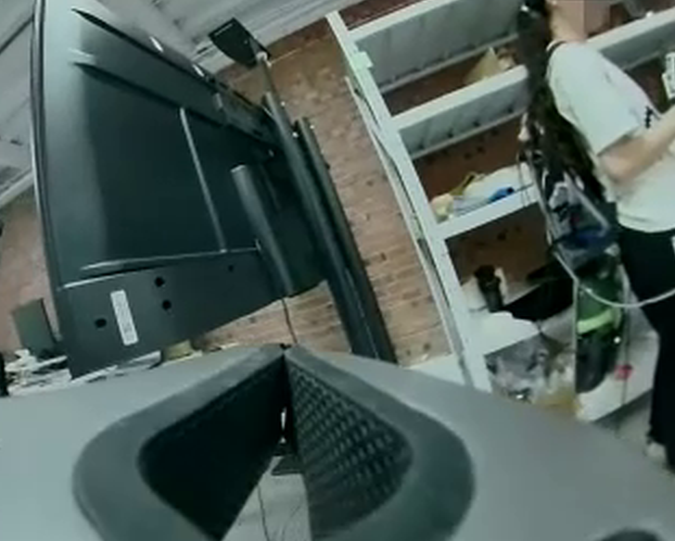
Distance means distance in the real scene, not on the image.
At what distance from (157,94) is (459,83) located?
1.723 meters

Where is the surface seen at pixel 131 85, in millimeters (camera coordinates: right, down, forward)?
(-337, -292, 412)

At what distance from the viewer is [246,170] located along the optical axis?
621mm

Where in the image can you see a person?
(626, 207)

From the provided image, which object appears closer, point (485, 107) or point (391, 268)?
point (485, 107)

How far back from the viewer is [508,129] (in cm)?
162.3

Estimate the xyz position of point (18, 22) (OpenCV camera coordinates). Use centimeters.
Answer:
(-189.2, -138.1, 101.6)

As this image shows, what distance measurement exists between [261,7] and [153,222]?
229.1 centimetres

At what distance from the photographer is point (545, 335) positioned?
4.162 ft

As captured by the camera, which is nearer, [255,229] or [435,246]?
[255,229]

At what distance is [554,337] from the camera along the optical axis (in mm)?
1235

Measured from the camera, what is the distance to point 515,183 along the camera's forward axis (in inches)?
45.69

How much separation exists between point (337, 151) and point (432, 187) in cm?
57.3

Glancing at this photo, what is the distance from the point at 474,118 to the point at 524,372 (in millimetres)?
1123

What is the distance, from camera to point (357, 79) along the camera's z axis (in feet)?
3.663

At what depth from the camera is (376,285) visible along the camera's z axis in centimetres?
182.9

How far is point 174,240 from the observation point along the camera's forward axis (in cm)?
43.4

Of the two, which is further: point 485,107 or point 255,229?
point 485,107
